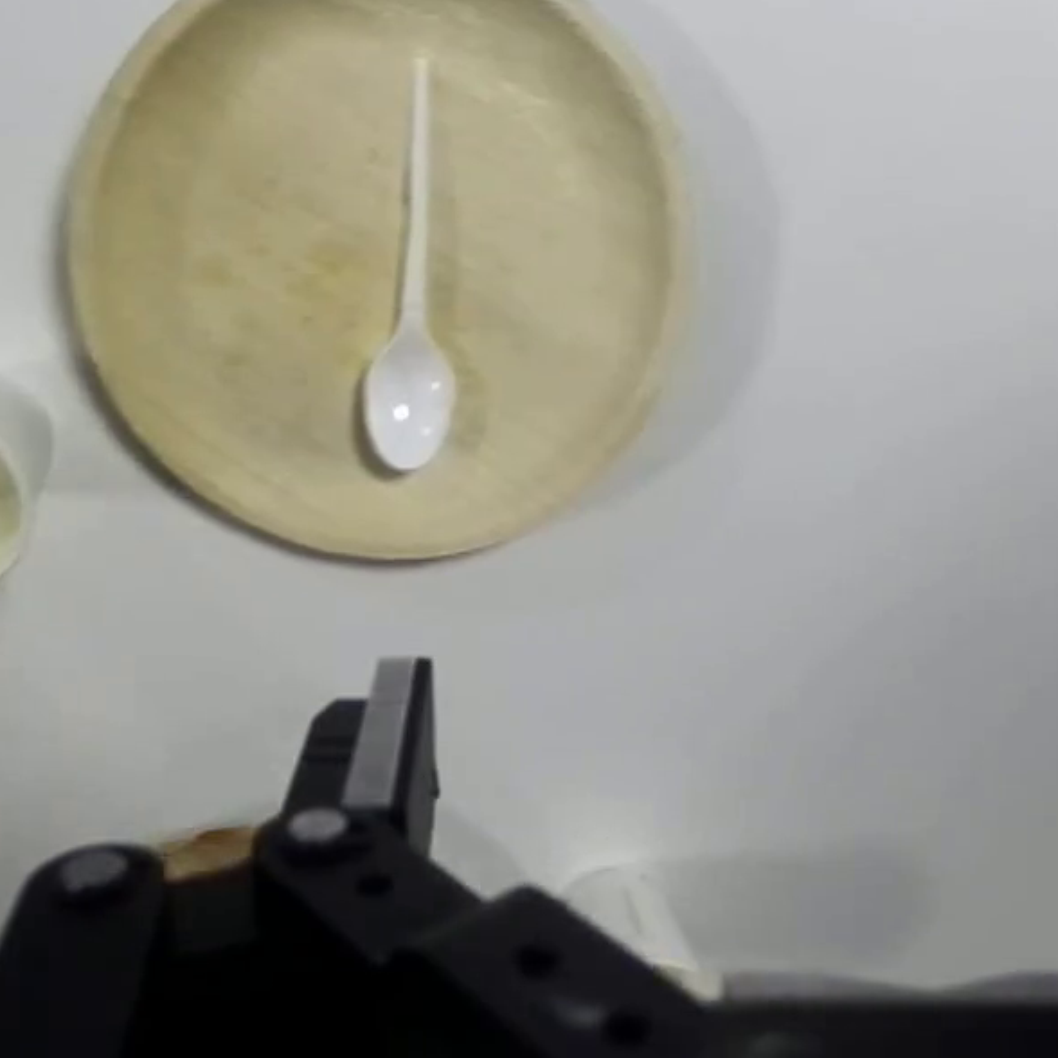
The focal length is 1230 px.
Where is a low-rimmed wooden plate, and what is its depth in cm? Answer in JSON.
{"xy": [251, 265], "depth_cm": 50.4}
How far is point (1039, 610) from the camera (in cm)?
61.2
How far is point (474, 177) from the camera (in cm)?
50.2
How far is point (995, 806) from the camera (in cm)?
65.6
